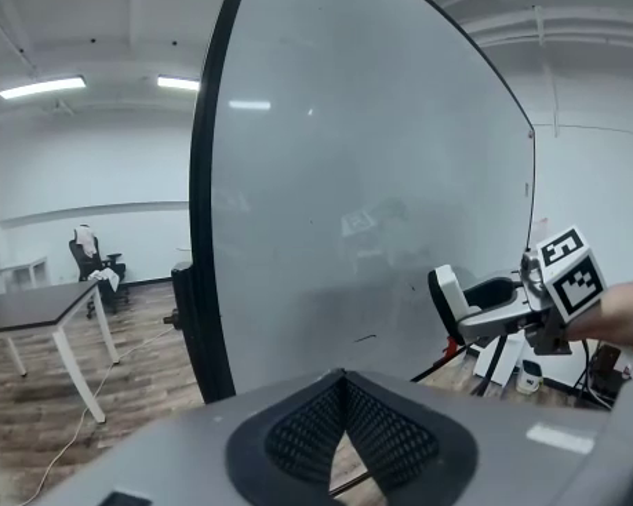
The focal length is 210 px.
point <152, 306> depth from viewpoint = 249.4 centimeters.
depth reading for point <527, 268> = 19.6 centimeters.
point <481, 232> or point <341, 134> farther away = Point <481, 232>.
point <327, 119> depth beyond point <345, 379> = 13.9 centimeters.
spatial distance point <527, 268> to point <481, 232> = 30.5 centimeters.
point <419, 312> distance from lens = 37.8 centimeters.
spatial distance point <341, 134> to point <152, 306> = 336.0 centimeters.
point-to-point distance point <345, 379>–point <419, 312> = 34.9 centimeters.
